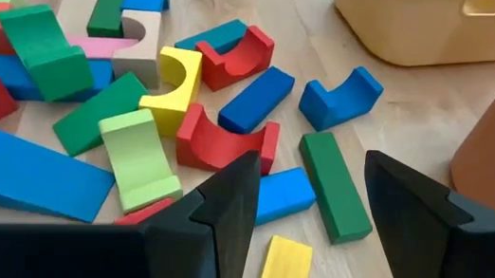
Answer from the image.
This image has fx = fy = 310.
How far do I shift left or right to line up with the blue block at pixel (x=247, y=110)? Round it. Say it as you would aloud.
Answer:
four centimetres left
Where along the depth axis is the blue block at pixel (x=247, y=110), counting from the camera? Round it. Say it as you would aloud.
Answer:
twenty-three centimetres
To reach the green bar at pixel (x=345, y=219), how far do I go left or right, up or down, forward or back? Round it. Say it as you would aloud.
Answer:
three centimetres right; seven centimetres down; five centimetres forward
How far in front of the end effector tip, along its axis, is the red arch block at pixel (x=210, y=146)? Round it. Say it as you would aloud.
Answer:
eight centimetres
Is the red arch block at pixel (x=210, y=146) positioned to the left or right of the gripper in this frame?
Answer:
left
